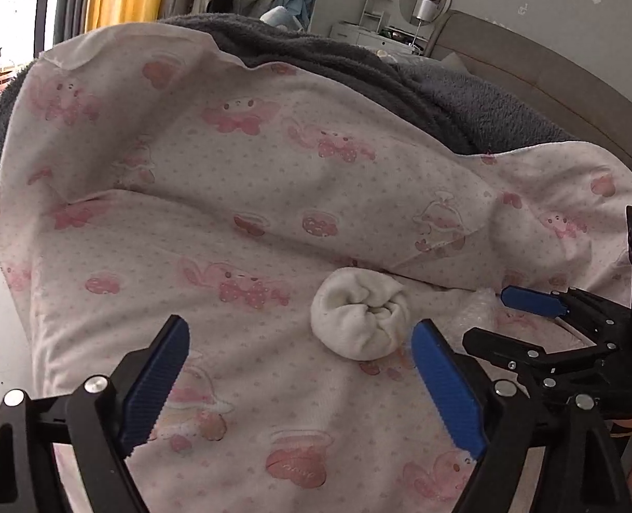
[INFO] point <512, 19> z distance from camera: 132.0 centimeters
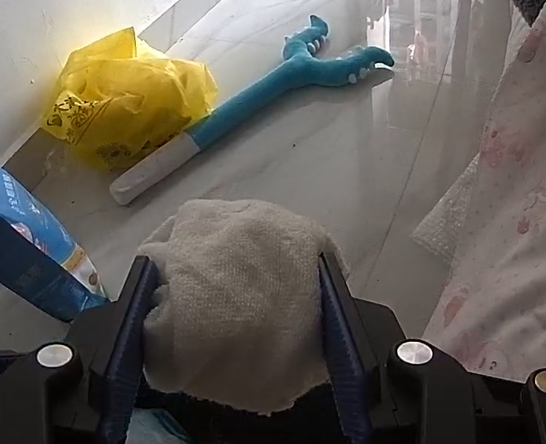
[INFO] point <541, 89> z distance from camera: 26.2 centimeters
